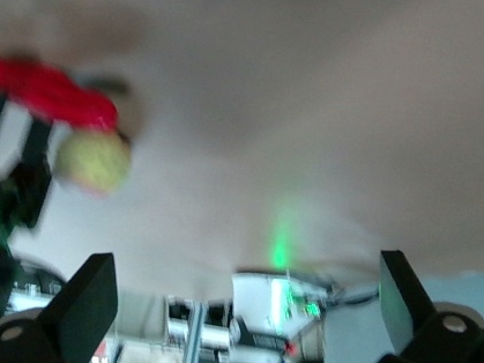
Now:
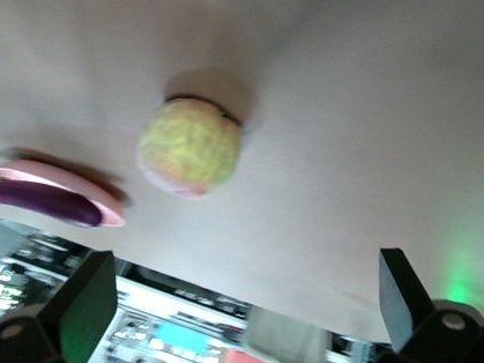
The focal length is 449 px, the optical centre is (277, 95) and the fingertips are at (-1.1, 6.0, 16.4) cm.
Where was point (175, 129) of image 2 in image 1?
[89, 150]
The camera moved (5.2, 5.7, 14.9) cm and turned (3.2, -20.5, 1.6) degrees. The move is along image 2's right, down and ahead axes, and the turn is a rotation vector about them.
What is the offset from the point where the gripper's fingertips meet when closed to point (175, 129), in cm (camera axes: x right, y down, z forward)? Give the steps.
Same point in image 1: (89, 150)
Lens distortion: small
Without the rotation = (89, 150) rotated by (-3.2, 20.5, -1.6) degrees = (261, 173)
Disparity in x = 261 - 175 = 86 px
Pixels from centre = 261 - 277 = -16 px
Depth = (focal length * move right - pixels from centre * move ahead) / disparity = (449 * 5.2 - (-16) * 14.9) / 86 = (2334.8 - (-238.4)) / 86 = 2573.2 / 86 = 29.9 cm
Right of the camera = (x - centre x) * depth / focal length = (175 - 277) * 29.9 / 449 = -6.8 cm
Down from the camera = (y - centre y) * depth / focal length = (129 - 95) * 29.9 / 449 = 2.3 cm
From the fingertips = (right, down, depth) - fingertips = (-6.8, 2.3, 29.9) - (-1.1, 6.0, 16.4) = (-5.7, -3.7, 13.5) cm
If I closed now, would that point be between the fingertips? no
